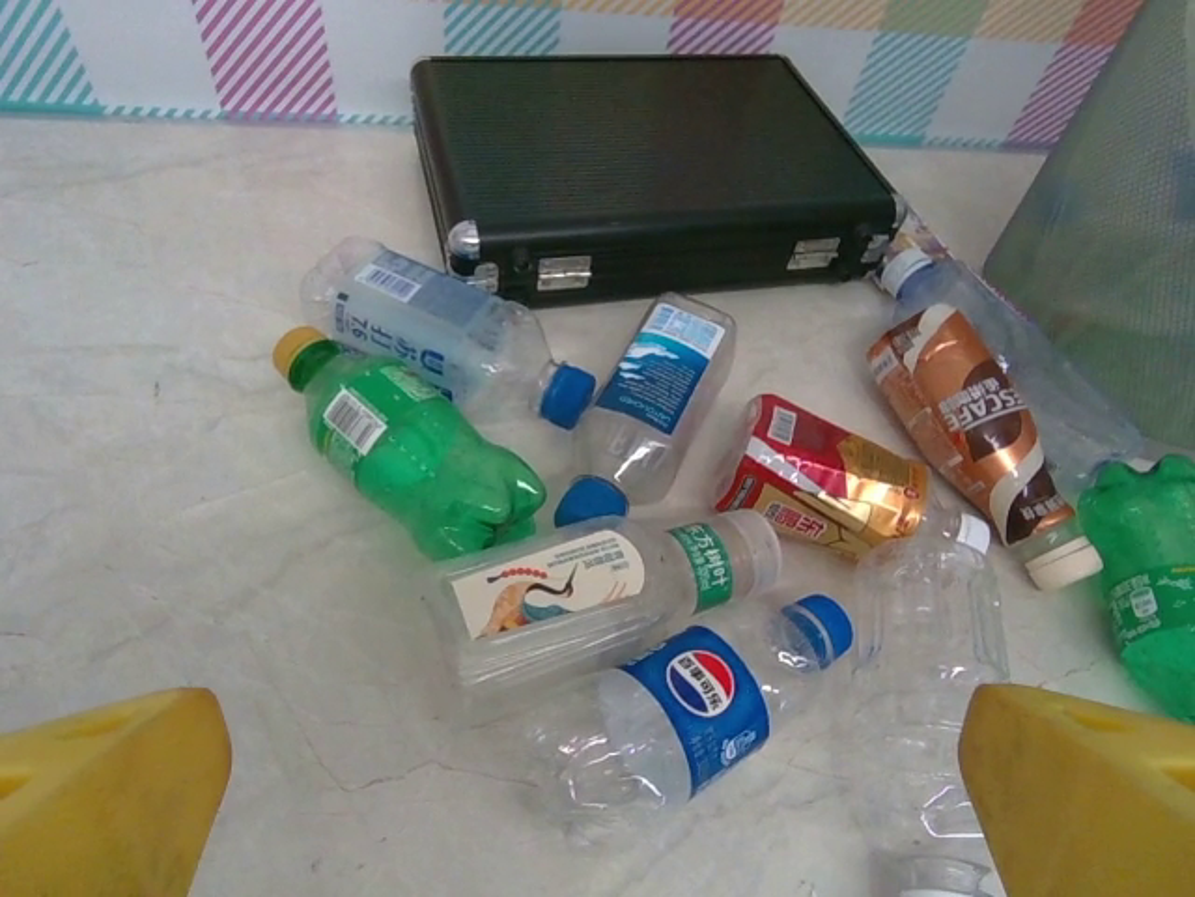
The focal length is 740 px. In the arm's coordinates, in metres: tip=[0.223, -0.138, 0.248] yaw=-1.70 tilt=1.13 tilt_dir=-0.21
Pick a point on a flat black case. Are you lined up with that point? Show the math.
Flat black case: pixel (645, 169)
Where the gripper would land, going straight down: below the picture
Error right in the picture ~ 0.063 m
Error up in the picture ~ 0.393 m
Picture right, in the arm's axes = (cos(yaw), sin(yaw)) = (cos(-1.70), sin(-1.70)) = (-0.129, -0.992)
Picture up, in the arm's axes = (-sin(yaw), cos(yaw)) = (0.992, -0.129)
Move = error right * picture right + error up * picture up = 0.063 * (-0.129, -0.992) + 0.393 * (0.992, -0.129) = (0.382, -0.113) m
Target = tip + move = (0.223, -0.138) + (0.382, -0.113) = (0.605, -0.251) m
Distance to move = sqrt(0.382**2 + (-0.113)**2) = 0.398 m
Lined up (within 0.02 m)? 0.398 >= 0.02, so no
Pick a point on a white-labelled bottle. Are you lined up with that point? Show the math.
White-labelled bottle: pixel (589, 589)
Where the gripper would land, going straight down: below the picture
Error right in the picture ~ 0.027 m
Error up in the picture ~ 0.107 m
Picture right, in the arm's axes = (cos(yaw), sin(yaw)) = (cos(-1.70), sin(-1.70)) = (-0.129, -0.992)
Picture up, in the arm's axes = (-sin(yaw), cos(yaw)) = (0.992, -0.129)
Move = error right * picture right + error up * picture up = 0.027 * (-0.129, -0.992) + 0.107 * (0.992, -0.129) = (0.103, -0.041) m
Target = tip + move = (0.223, -0.138) + (0.103, -0.041) = (0.326, -0.179) m
Distance to move = sqrt(0.103**2 + (-0.041)**2) = 0.111 m
Lined up (within 0.02 m)? 0.111 >= 0.02, so no
